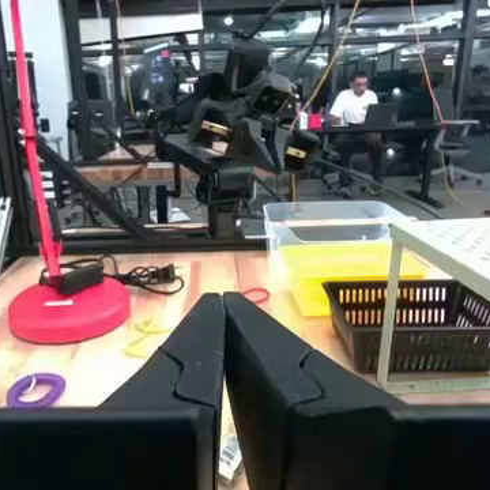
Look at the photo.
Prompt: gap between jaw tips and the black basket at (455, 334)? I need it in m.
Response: 0.365 m

